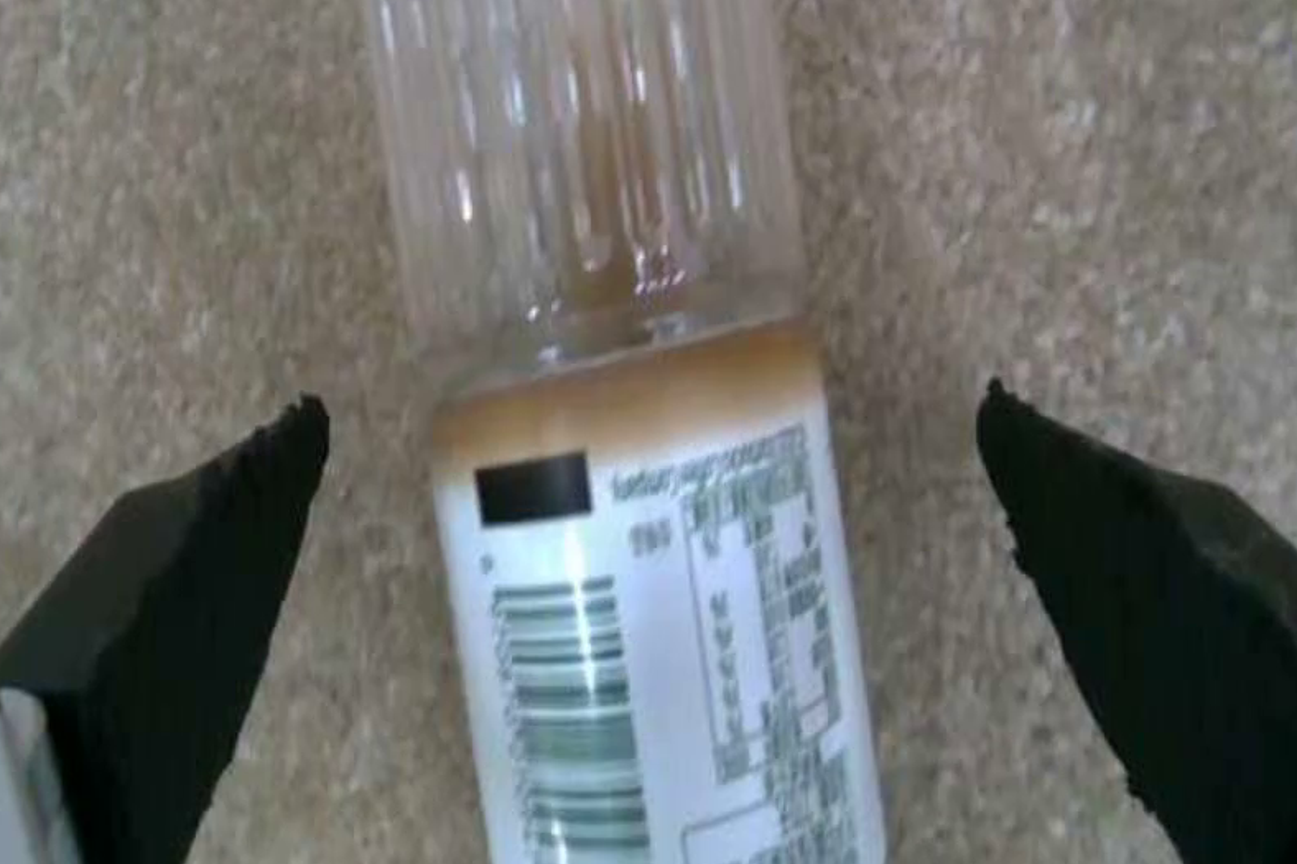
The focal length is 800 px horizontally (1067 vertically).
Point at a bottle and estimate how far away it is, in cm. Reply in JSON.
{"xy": [703, 657], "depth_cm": 8.8}
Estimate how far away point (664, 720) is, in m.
0.088
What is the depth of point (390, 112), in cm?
14.4
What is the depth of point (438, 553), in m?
0.150
